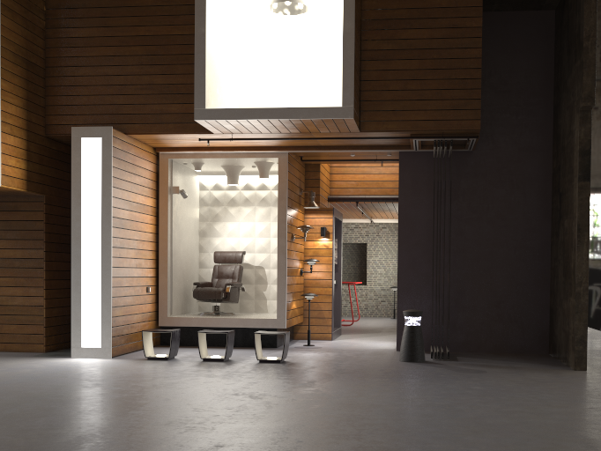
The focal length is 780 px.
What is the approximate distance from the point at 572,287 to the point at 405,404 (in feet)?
12.7

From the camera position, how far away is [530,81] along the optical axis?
1164cm

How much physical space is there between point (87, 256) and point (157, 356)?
1.63 metres

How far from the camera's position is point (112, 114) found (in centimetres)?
1115

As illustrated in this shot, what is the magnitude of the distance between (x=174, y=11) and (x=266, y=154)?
240 centimetres

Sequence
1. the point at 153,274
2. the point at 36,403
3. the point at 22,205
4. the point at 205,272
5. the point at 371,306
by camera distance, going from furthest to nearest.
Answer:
1. the point at 371,306
2. the point at 205,272
3. the point at 153,274
4. the point at 22,205
5. the point at 36,403

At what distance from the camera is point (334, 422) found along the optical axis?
598 centimetres

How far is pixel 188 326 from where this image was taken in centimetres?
1209

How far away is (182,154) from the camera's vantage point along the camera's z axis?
12274 mm

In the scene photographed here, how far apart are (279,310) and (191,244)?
2.39 m

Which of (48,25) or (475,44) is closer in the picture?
(475,44)

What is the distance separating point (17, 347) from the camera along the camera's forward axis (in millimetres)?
11170

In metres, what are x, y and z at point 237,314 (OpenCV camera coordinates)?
(-1.04, 1.48, 12.93)

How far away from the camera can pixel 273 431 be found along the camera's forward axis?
5.64 meters

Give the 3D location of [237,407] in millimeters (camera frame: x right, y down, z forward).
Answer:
(-545, 1569, 6655)

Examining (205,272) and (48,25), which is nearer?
(48,25)

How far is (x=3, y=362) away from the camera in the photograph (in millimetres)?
9918

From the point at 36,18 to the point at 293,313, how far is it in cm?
566

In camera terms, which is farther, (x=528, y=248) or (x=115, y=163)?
(x=528, y=248)

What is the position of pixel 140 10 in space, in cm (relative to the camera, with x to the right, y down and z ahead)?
(-219, -295, 1117)

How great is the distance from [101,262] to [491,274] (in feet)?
18.4

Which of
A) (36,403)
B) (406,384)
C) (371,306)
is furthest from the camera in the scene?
(371,306)

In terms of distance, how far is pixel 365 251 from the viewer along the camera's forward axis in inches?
874
